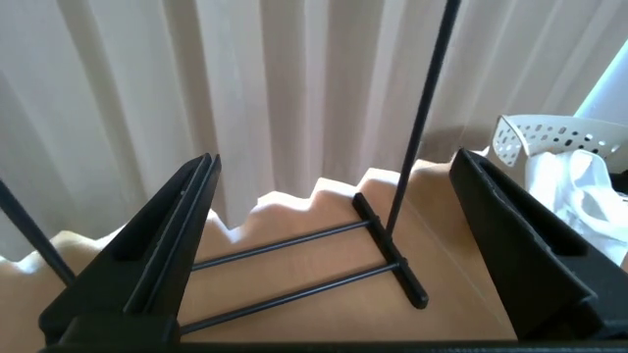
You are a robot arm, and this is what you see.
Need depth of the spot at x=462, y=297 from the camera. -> Close to 84.7 cm.
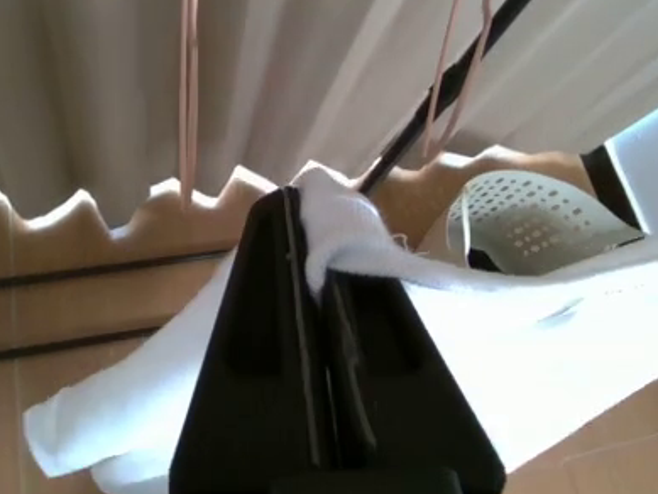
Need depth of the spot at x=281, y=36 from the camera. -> Close to 96.8 cm.
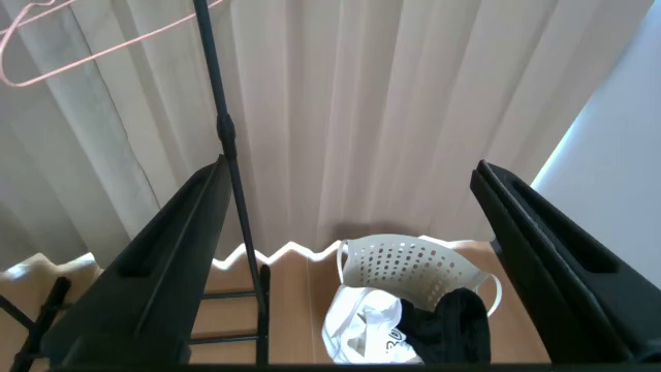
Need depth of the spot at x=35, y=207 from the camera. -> Close to 108.0 cm.
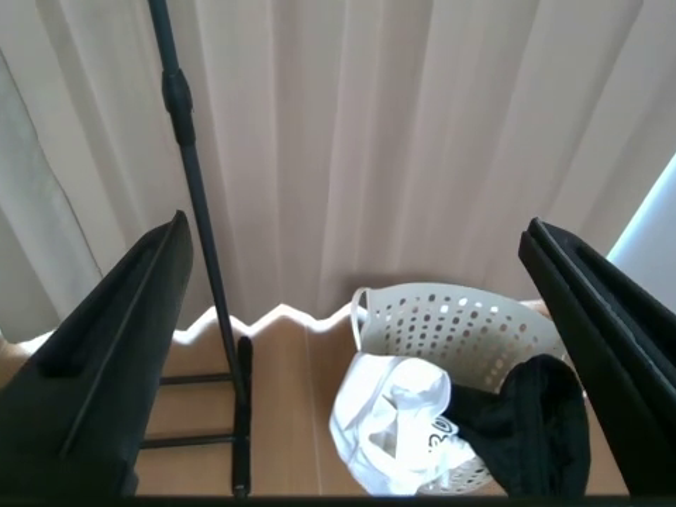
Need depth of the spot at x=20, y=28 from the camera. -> Close to 73.6 cm.
